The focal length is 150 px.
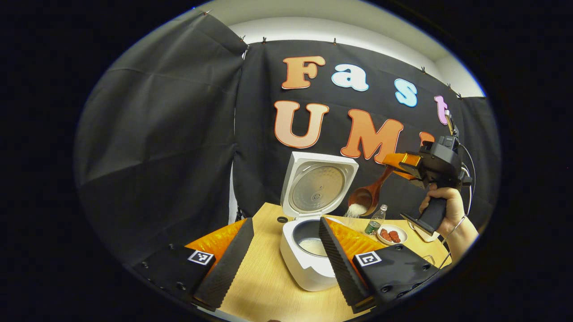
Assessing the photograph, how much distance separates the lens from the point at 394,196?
71.7 cm

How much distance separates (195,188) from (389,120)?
1.18 metres

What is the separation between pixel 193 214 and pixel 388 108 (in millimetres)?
1334

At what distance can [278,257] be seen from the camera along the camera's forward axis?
416 millimetres

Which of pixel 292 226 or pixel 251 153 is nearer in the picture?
pixel 292 226

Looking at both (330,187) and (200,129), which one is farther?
(200,129)

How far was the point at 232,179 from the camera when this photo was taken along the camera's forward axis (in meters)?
0.98

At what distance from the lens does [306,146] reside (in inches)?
32.55

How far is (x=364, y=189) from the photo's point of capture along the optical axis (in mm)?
347

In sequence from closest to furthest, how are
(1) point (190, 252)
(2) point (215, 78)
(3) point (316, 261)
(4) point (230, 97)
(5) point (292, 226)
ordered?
(1) point (190, 252) → (3) point (316, 261) → (5) point (292, 226) → (2) point (215, 78) → (4) point (230, 97)

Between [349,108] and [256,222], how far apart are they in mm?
851

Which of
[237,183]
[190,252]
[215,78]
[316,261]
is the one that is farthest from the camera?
[237,183]

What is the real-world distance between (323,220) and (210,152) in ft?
2.52

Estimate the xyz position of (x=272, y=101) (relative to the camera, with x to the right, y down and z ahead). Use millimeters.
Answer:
(-85, -445, 827)

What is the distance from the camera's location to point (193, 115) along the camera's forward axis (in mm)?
554

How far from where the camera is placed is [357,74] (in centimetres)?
64.0

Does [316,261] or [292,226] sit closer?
[316,261]

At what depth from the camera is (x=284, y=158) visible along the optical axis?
895 millimetres

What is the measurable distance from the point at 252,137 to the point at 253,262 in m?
0.81

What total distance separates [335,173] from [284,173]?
527 mm

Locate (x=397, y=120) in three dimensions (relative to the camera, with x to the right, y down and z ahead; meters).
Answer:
(0.673, -0.292, 0.634)

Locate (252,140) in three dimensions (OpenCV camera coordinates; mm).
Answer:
(-219, -172, 918)

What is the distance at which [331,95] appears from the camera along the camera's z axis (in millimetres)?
716
